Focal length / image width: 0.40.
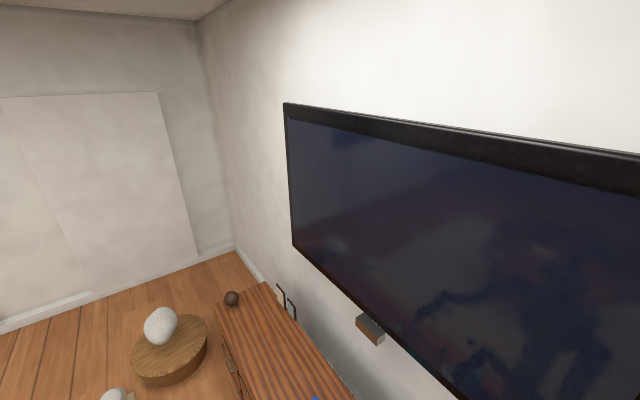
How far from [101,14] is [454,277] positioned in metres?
3.614

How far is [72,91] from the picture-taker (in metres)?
2.592

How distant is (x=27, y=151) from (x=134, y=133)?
2.821 feet

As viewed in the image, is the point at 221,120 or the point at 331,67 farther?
the point at 221,120

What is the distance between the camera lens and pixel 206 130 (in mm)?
3416

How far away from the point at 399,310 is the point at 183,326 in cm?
231.5

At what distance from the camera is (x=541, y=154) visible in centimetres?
64.6

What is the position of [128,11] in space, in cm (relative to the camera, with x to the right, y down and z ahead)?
(-179.6, -176.8, 250.9)

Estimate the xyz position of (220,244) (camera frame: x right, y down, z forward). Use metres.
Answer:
(-1.520, 0.680, 4.086)

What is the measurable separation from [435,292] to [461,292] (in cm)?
10.9

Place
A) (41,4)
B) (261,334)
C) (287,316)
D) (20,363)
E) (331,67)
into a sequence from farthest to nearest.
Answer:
(20,363), (41,4), (287,316), (261,334), (331,67)

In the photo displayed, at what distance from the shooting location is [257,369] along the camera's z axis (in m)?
1.718

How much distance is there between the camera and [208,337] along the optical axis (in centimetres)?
276.5

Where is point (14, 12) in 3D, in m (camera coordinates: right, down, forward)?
(-2.551, -1.566, 2.233)

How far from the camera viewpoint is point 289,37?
1616mm

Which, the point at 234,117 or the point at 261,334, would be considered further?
the point at 234,117

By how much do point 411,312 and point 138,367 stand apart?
2399 mm

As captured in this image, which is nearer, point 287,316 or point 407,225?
point 407,225

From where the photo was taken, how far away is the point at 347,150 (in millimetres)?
1204

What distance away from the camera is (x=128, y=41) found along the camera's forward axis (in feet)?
8.866

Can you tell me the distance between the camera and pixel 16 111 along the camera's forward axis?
2354 millimetres

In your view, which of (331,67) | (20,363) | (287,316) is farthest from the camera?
(20,363)

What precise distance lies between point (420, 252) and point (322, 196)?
2.068 feet
